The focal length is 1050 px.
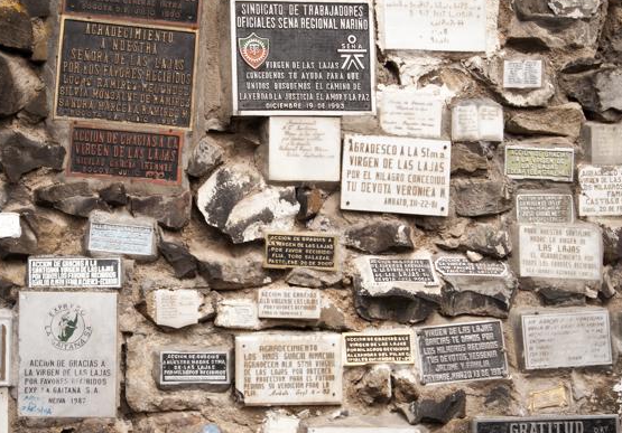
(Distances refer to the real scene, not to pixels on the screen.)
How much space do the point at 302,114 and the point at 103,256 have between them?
1220 millimetres

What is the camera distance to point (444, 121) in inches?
215

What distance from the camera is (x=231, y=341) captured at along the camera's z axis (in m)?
5.06

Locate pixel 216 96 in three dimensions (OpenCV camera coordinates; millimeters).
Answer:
(-476, -606, 5275)

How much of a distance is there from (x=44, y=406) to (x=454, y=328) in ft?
6.65

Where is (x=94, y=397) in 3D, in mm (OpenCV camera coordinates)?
(-1013, 851, 4842)

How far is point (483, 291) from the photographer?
17.3 ft

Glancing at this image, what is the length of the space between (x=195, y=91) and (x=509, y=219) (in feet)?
5.70

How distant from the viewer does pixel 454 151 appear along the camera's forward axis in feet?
17.8

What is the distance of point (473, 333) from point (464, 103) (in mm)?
1187

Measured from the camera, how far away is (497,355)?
5244mm

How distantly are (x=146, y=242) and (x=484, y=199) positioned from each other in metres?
1.74

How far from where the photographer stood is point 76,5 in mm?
5134

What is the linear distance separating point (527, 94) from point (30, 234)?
2.63 m

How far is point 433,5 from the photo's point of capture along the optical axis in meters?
5.49

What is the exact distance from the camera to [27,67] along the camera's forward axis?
16.6 ft

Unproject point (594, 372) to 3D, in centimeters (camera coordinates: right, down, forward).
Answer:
(143, 79, 536)

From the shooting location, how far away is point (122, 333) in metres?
4.94
